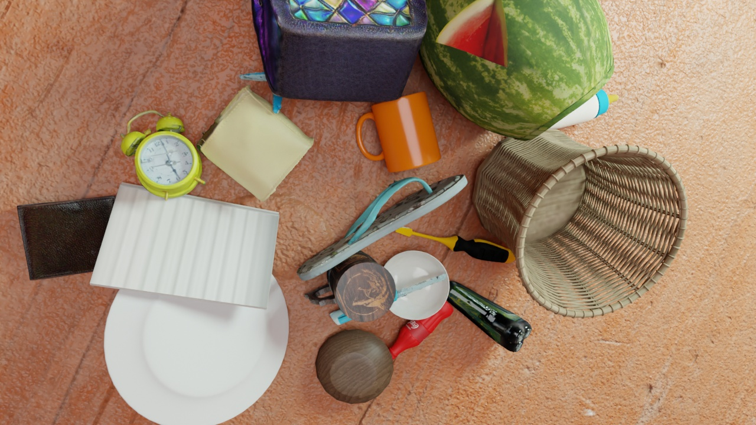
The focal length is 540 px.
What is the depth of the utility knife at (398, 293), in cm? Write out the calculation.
Edge pixels: (330, 317), (447, 277)
Real size across the view ≈ 18.2 cm
Apparent size = sqrt((447 - 330)^2 + (317 - 277)^2) = 124 px
Depth = focal length * real size / apparent size = 540 * 18.2 / 124 = 79.3 cm
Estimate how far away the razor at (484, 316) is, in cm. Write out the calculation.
Edge pixels: (450, 281), (529, 334)
Real size across the view ≈ 14.7 cm
Apparent size = sqrt((529 - 450)^2 + (334 - 281)^2) = 95 px
Depth = focal length * real size / apparent size = 540 * 14.7 / 95 = 83.6 cm
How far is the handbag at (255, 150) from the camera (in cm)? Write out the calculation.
Edge pixels: (219, 113), (291, 171)
Real size across the view ≈ 12.2 cm
Apparent size = sqrt((291 - 219)^2 + (171 - 113)^2) = 92 px
Depth = focal length * real size / apparent size = 540 * 12.2 / 92 = 71.6 cm
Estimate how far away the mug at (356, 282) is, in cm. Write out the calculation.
Edge pixels: (363, 252), (313, 303)
Real size across the view ≈ 9.9 cm
Apparent size = sqrt((363 - 313)^2 + (303 - 252)^2) = 71 px
Depth = focal length * real size / apparent size = 540 * 9.9 / 71 = 75.3 cm
